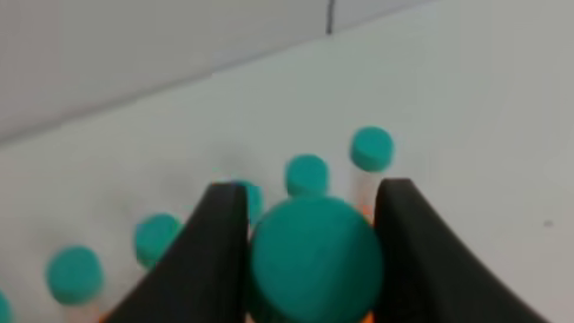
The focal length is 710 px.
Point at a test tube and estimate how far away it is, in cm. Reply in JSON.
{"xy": [317, 268], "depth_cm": 10.3}
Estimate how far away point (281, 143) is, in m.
0.512
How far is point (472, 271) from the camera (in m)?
0.091
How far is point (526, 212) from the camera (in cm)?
46.9
